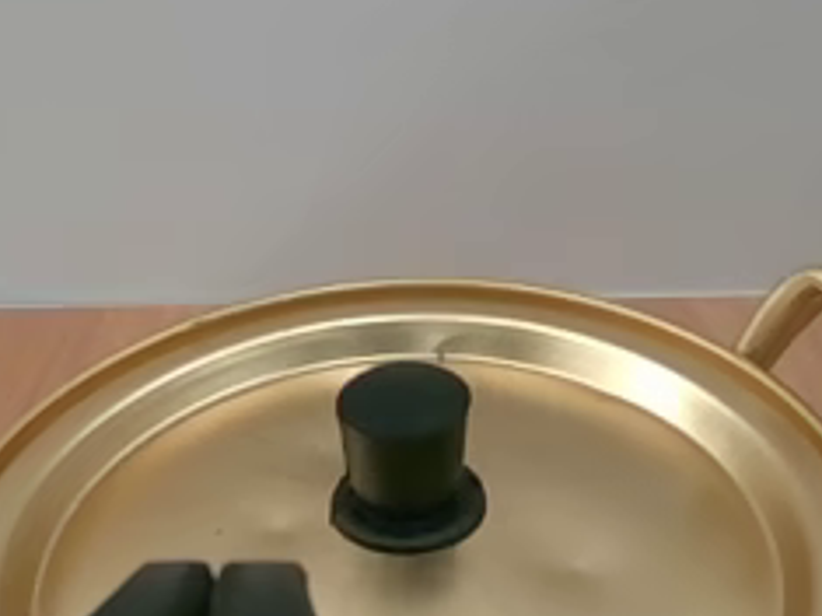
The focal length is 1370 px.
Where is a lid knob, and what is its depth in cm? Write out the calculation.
Pixel: (407, 495)
Endpoints: (409, 362), (409, 551)
Apparent size = 551 - 362 = 189 px
Actual size ≈ 3.2 cm
Depth = focal length × actual size / apparent size = 1370 × 3.2 / 189 = 23.2 cm
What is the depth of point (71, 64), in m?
0.412
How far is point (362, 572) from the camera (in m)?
0.224
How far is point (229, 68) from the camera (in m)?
0.409
